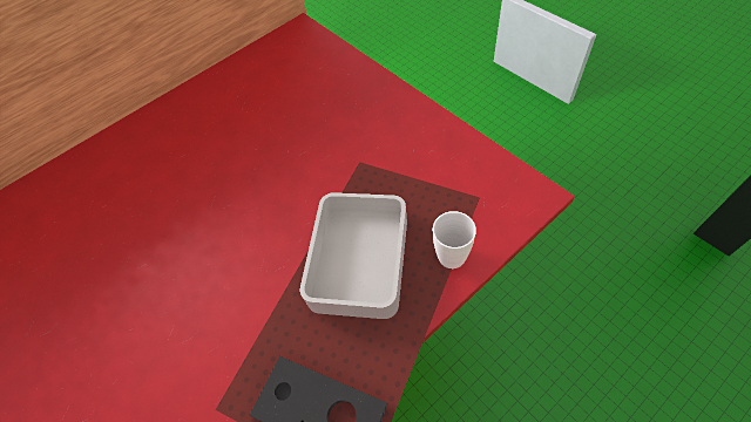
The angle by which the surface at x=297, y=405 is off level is 0 degrees.
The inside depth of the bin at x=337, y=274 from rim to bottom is 5.2 centimeters.
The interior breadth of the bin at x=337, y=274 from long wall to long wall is 16.4 centimeters.
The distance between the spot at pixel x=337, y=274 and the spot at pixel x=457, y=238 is 25.0 centimeters.
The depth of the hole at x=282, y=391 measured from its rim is 1.1 centimeters.
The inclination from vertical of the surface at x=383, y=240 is 90 degrees.
